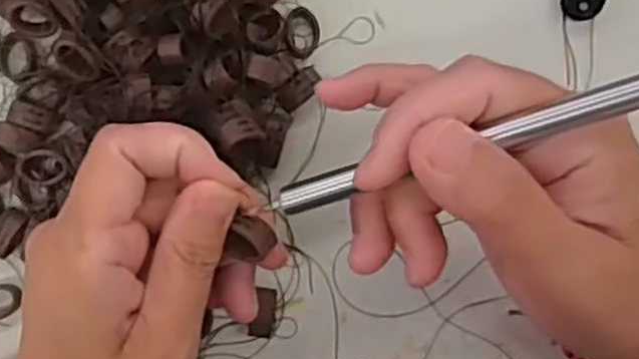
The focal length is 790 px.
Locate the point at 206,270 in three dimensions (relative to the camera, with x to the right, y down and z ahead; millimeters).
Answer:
(-37, 29, 253)

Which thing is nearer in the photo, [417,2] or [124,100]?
[124,100]

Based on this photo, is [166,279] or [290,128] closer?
[166,279]

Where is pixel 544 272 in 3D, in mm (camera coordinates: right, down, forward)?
(61, 25, 220)

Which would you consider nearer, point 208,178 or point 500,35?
point 208,178

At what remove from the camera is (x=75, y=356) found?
0.783 ft

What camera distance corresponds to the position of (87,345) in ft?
0.781

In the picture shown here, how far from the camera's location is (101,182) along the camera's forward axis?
23.5 cm

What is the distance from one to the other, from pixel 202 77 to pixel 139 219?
0.076 m

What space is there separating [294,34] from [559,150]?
150mm

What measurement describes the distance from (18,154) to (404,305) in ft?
0.571

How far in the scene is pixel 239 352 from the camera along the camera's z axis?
33.4 centimetres

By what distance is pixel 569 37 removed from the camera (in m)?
0.354

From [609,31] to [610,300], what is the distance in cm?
16.5

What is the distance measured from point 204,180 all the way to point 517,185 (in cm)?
9.6

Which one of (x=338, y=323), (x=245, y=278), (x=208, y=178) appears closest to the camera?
(x=208, y=178)

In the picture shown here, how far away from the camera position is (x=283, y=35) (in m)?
0.335

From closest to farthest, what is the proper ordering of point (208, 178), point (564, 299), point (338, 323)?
point (564, 299)
point (208, 178)
point (338, 323)

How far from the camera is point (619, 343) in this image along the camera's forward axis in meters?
0.244

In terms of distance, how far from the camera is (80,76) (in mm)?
309

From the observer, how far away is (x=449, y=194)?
215 mm

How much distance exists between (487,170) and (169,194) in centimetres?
10.5

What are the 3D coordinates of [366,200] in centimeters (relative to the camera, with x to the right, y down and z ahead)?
(1.5, 0.7, 25.3)
